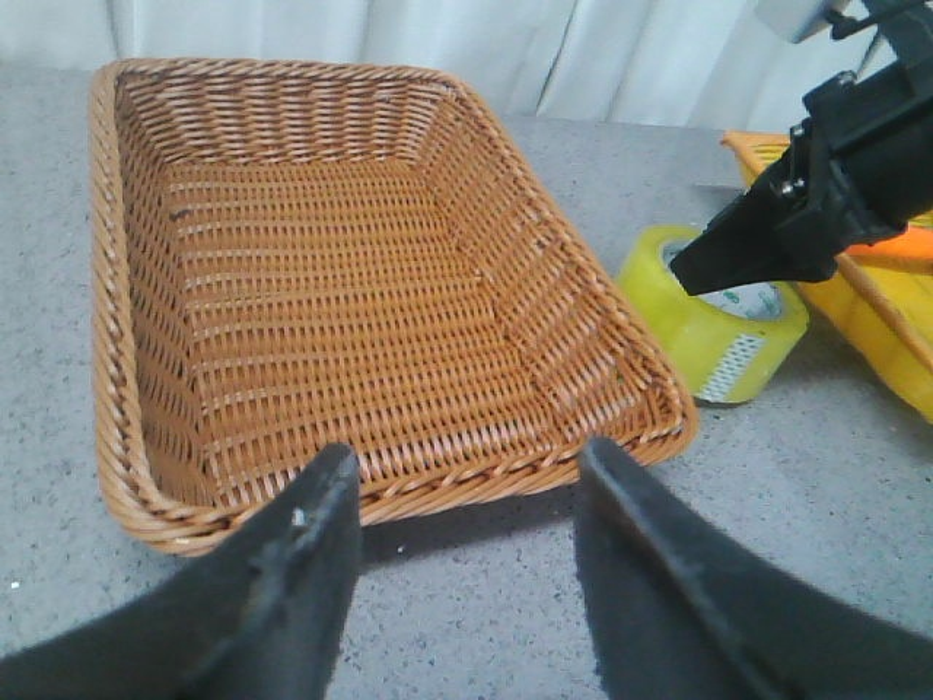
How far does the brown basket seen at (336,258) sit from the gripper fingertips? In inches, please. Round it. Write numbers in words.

thirteen inches

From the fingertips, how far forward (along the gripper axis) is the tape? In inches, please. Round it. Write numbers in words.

ten inches

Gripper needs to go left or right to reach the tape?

right

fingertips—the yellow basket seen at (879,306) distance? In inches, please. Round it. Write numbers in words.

sixteen inches

